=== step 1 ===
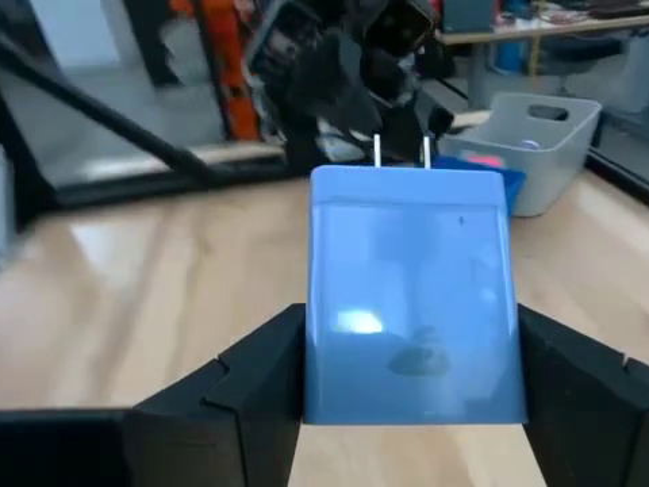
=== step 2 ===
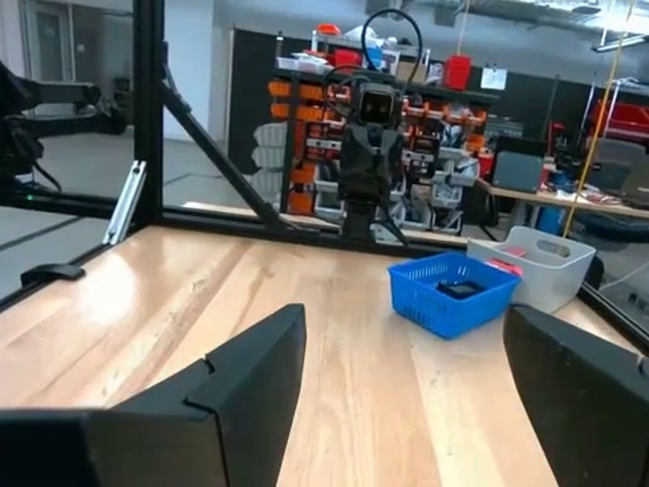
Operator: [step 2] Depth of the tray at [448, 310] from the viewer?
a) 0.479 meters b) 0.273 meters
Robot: a
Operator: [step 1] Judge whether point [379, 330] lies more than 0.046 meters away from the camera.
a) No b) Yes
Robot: b
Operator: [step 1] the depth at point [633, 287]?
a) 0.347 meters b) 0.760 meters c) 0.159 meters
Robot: a
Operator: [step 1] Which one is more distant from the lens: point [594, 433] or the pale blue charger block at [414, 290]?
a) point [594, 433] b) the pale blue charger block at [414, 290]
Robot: b
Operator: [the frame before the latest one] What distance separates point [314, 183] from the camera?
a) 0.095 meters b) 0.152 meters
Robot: a
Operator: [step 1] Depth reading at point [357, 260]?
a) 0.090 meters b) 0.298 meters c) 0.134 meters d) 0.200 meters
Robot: a
